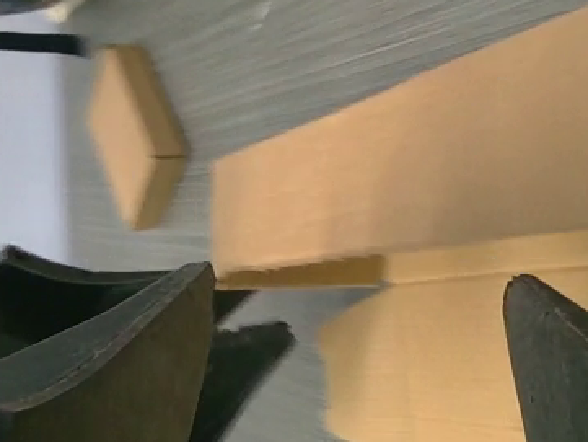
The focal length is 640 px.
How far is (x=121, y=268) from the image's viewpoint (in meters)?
0.616

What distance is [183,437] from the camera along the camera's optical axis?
135 millimetres

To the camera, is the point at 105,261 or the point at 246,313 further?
the point at 105,261

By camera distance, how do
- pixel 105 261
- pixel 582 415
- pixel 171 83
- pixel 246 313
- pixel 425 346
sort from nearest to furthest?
pixel 582 415, pixel 425 346, pixel 246 313, pixel 171 83, pixel 105 261

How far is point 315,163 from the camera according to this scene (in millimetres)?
205

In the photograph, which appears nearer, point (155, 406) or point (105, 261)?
point (155, 406)

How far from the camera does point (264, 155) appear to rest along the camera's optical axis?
0.232 metres

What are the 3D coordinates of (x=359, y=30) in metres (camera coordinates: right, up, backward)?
(0.033, 0.097, -0.320)

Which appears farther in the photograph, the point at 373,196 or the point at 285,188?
the point at 285,188

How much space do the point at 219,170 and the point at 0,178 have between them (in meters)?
0.586

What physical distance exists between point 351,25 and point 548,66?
205 mm

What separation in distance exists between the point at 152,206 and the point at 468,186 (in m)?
0.390

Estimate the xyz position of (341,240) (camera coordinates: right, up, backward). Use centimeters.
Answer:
(1.4, -0.6, -19.1)

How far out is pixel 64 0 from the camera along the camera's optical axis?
0.654 m

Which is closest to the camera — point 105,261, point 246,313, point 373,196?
point 373,196

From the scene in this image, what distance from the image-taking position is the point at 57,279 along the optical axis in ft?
1.010

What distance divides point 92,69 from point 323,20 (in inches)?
14.76

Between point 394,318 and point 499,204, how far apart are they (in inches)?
6.97

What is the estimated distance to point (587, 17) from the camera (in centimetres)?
12.6

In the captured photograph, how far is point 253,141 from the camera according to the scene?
0.411m

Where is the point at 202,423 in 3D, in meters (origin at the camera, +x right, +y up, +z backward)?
(-0.037, -0.083, -0.271)

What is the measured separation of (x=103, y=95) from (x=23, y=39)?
0.486 feet

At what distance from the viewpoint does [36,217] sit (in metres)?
0.784
